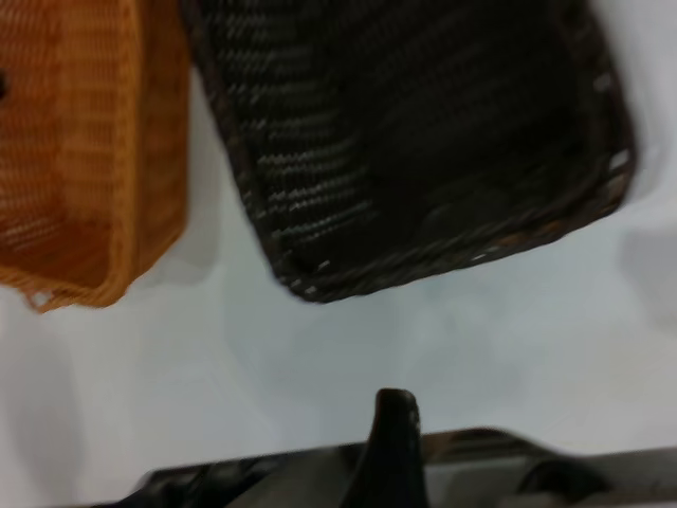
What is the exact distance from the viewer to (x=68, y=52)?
491 mm

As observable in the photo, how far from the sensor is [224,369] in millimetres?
535

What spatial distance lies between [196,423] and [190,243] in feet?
0.521

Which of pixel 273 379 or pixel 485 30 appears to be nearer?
pixel 485 30

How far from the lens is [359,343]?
46.6 centimetres

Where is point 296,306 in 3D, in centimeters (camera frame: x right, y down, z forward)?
(-2.8, 3.6, 48.9)

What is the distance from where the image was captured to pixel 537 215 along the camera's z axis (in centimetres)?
29.3

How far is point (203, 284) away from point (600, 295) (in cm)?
30.5

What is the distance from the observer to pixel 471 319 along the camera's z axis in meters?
0.419

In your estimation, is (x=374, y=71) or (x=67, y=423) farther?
(x=67, y=423)

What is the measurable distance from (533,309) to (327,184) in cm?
14.9

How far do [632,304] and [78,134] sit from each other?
41.0cm

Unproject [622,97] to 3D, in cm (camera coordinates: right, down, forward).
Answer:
(12.4, -6.9, 27.8)

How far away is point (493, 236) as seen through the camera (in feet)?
1.005

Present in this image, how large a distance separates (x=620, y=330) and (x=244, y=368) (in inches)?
11.22

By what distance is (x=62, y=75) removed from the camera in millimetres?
496

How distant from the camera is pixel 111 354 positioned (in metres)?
0.603

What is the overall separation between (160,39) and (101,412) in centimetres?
37.4

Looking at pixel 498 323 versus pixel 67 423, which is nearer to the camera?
pixel 498 323

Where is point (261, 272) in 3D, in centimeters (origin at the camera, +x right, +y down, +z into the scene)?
(-5.6, 1.0, 50.1)

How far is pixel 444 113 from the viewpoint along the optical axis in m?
0.389
